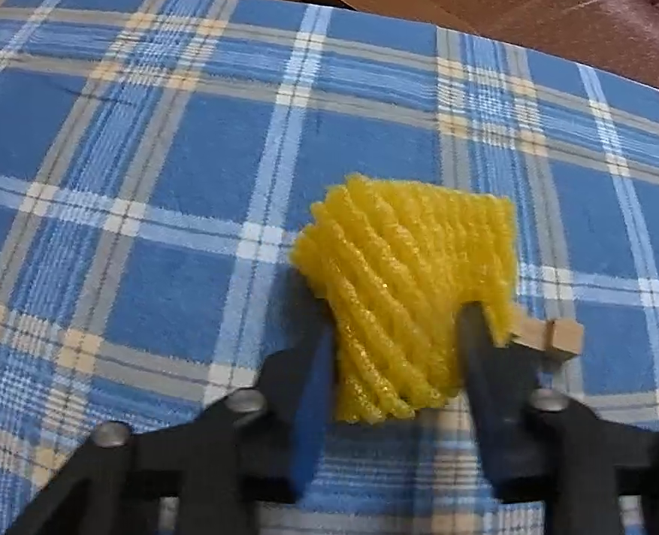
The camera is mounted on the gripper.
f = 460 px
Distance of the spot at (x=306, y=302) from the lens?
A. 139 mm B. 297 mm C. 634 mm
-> A
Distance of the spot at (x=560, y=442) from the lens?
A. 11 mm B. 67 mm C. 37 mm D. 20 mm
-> B
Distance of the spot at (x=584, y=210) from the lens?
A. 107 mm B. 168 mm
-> B
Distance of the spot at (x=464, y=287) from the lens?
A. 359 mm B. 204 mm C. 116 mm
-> C
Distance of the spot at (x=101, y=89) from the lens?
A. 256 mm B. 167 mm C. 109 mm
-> B
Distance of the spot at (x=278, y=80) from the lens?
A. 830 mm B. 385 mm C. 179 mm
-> C
